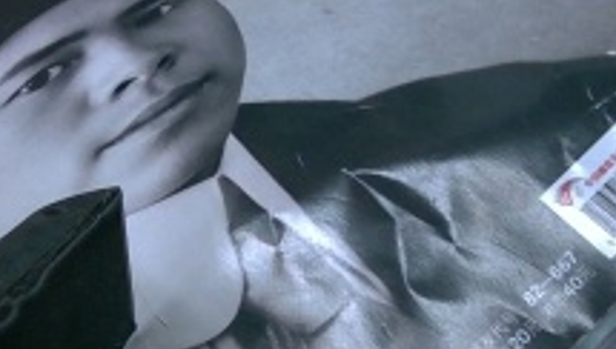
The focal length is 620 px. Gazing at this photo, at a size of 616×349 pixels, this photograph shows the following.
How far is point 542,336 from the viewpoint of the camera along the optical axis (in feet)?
0.29

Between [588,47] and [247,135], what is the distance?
7.4 cm

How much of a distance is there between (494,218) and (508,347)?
0.02 meters

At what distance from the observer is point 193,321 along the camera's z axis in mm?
111

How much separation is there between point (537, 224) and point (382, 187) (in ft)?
0.10

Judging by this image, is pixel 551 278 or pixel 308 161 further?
pixel 308 161

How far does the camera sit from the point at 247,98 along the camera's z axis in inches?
5.86

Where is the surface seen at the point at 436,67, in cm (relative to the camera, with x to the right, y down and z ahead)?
(2.8, -2.3, 13.2)

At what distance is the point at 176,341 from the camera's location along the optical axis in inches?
4.27

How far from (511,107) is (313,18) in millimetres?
63

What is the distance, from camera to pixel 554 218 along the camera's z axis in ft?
0.32

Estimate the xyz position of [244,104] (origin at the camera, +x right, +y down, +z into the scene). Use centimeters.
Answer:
(-1.5, -1.7, 14.8)

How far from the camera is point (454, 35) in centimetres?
13.6

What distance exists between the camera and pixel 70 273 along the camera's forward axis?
76mm

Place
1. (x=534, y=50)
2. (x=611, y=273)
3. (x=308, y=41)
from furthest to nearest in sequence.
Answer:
1. (x=308, y=41)
2. (x=534, y=50)
3. (x=611, y=273)

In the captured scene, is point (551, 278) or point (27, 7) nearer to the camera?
point (551, 278)

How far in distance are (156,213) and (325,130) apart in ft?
0.13

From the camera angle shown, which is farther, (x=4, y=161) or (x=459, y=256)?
(x=4, y=161)

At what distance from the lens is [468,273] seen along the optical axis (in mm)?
98

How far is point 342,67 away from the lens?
0.470 feet

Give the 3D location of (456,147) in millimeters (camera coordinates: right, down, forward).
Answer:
(28, -5, 115)

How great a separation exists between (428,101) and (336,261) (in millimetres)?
40

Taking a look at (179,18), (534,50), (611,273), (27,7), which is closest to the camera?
(611,273)
